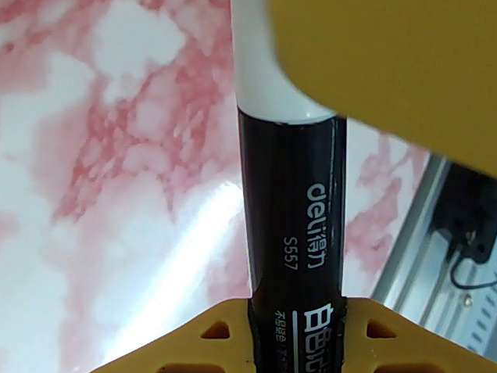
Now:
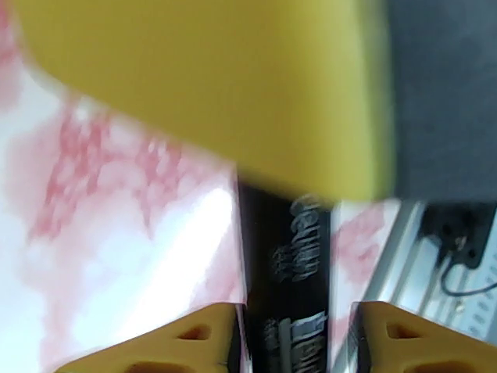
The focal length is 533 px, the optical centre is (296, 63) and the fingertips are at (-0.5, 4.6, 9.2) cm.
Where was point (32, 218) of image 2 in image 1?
[57, 199]
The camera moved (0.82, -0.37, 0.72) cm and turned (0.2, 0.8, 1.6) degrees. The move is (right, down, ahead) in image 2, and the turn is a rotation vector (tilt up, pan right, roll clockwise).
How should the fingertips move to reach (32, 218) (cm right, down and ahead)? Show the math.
In image 1: (57, 199)
Lens distortion: too large to triangulate
Estimated depth ≈ 19.5 cm
Right of the camera ≈ -11.1 cm
Down from the camera ≈ 6.5 cm
Offset = (right, down, depth) − fingertips = (-11.1, 6.5, 19.5) − (-0.5, 4.6, 9.2) = (-10.6, 1.9, 10.3) cm
Between the fingers? no
